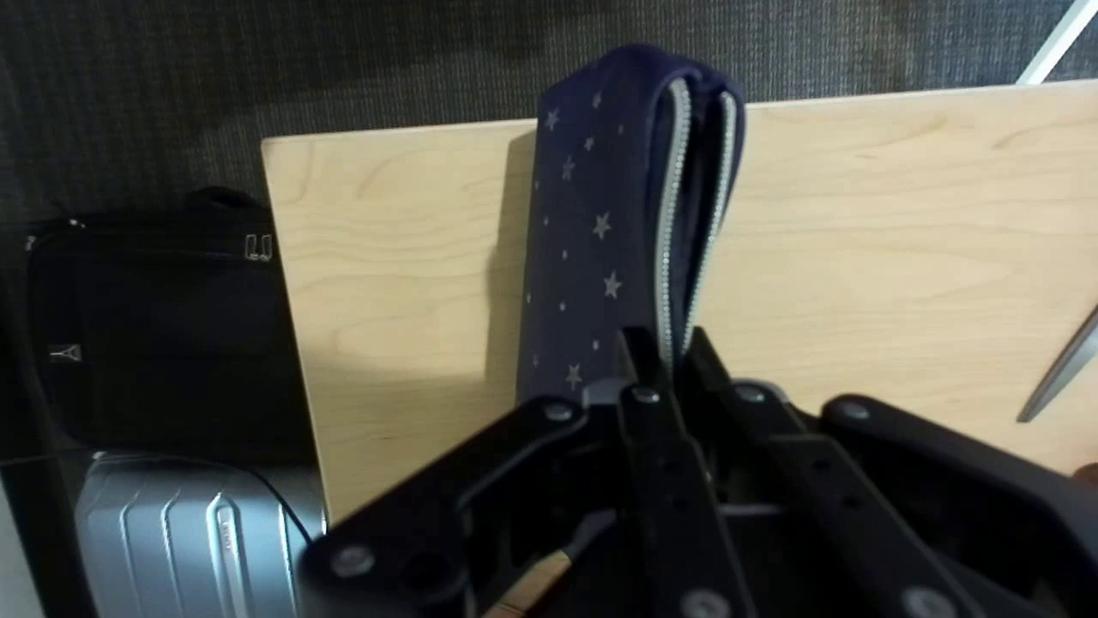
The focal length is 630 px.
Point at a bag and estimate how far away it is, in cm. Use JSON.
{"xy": [165, 346], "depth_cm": 84.0}
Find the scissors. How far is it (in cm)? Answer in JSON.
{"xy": [1046, 391], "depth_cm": 33.6}
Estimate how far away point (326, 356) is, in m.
0.311
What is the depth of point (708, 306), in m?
0.317
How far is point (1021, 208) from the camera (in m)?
0.315
